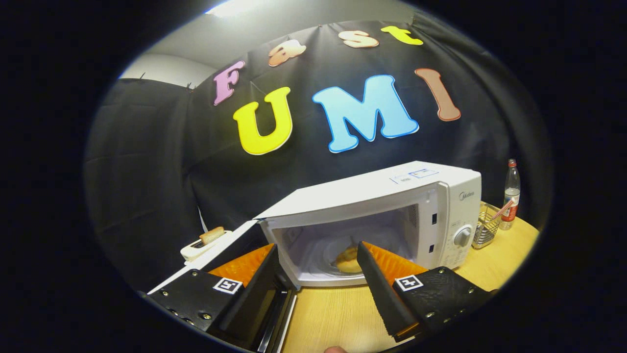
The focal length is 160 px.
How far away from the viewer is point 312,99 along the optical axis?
1.851ft

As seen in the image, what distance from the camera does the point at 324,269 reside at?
327 mm

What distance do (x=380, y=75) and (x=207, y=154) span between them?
938mm

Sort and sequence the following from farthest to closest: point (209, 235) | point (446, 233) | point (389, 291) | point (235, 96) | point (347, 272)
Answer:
point (235, 96), point (209, 235), point (347, 272), point (446, 233), point (389, 291)

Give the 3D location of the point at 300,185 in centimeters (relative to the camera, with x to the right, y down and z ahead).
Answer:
(-7.0, 1.2, 63.4)

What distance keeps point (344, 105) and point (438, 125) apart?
379mm

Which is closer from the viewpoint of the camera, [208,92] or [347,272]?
[347,272]

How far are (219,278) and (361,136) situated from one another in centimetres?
58.9

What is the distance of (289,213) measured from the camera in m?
0.229

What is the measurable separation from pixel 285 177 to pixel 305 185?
0.292ft

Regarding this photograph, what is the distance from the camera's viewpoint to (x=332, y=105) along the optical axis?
54.6 cm

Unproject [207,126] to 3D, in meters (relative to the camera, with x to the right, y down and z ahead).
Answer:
(-0.628, -0.370, 0.703)

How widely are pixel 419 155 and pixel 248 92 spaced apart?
850mm

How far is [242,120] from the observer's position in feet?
2.141

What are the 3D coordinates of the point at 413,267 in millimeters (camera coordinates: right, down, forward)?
(69, 71, 86)

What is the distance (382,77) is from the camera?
467 mm

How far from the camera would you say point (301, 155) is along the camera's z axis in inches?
24.25

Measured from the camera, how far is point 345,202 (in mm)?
206

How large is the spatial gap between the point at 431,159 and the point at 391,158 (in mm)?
168

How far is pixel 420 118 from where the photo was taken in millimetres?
466

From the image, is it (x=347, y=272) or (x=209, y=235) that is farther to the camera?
(x=209, y=235)

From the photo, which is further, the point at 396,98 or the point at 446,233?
the point at 396,98

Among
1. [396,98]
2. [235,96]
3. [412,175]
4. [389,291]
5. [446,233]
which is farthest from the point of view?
[235,96]
